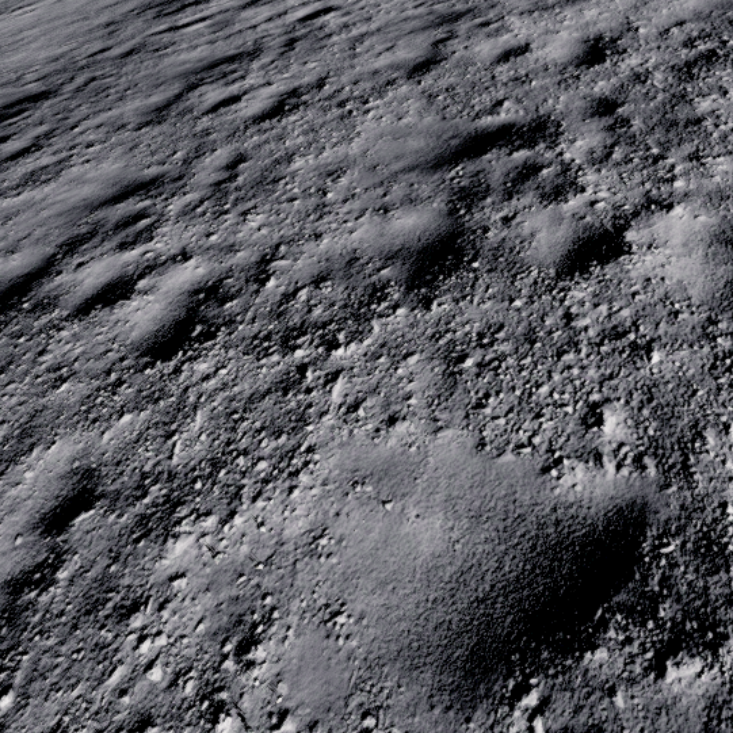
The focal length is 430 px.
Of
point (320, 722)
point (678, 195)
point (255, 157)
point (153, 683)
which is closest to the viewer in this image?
point (320, 722)

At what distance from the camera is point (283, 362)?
122 inches

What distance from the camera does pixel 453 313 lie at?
10.2 feet

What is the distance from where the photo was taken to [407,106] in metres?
5.32

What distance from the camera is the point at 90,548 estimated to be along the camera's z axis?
8.13 feet

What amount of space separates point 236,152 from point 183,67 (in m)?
4.17

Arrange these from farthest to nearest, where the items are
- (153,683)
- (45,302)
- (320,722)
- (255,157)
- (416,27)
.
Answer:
1. (416,27)
2. (255,157)
3. (45,302)
4. (153,683)
5. (320,722)

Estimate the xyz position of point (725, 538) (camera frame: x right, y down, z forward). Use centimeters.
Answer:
(164, 78, 201)

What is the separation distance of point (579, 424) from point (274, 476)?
5.81 feet

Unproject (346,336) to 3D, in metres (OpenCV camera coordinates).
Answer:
(-0.15, -0.22, 3.15)

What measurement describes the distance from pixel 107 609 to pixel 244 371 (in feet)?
5.10

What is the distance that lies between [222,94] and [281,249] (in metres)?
4.44

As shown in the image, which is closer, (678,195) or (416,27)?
(678,195)

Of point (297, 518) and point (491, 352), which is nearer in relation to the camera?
point (297, 518)

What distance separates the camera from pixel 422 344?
2.98 meters

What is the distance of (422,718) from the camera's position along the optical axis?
71.1 inches

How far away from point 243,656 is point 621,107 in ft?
18.5

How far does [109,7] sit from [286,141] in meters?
11.6

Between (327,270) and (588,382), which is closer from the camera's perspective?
(588,382)

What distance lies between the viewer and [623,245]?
3.22 meters

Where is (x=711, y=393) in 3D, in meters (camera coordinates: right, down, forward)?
(1.92, 0.15, 2.43)

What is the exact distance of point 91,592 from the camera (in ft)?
7.63

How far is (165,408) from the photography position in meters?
3.01
